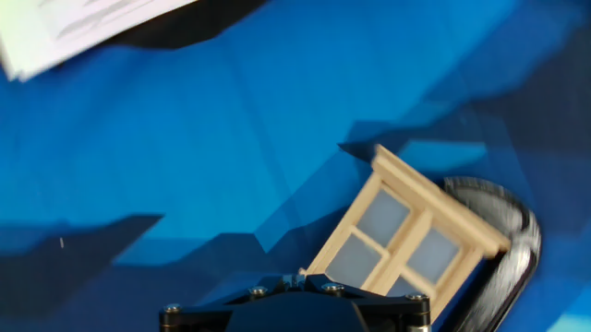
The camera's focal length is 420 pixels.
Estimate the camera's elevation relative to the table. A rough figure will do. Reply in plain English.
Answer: The lens's height over the table is 41 cm.
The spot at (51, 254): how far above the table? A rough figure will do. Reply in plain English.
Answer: The spot at (51, 254) is 0 cm above the table.
